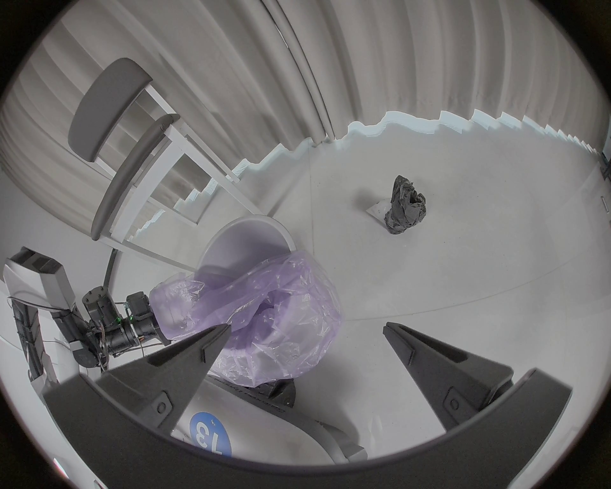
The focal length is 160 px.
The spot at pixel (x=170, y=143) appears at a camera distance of 26.6 cm.
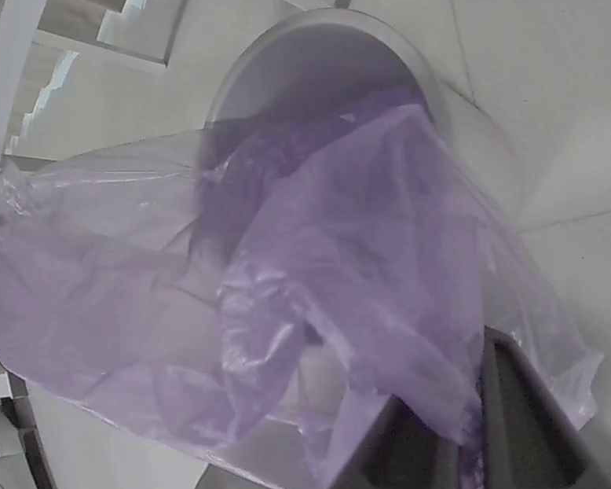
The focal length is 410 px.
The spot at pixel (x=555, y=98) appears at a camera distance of 33.9 cm.
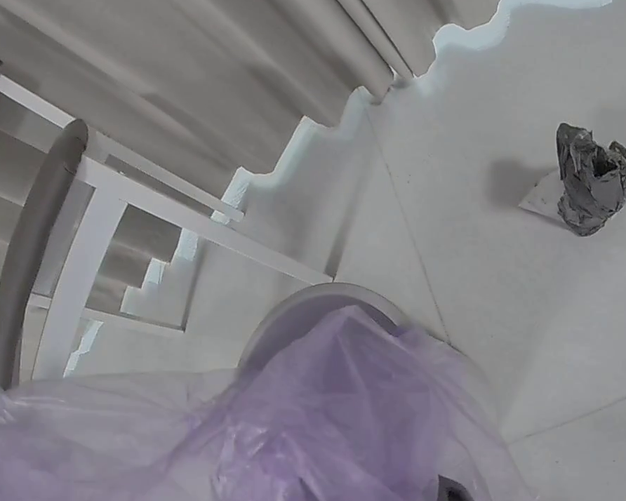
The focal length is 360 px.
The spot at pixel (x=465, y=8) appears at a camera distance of 58.6 cm.
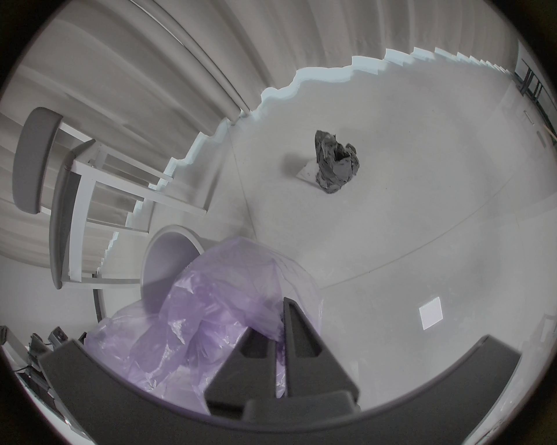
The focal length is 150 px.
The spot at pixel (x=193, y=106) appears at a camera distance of 42.8 cm.
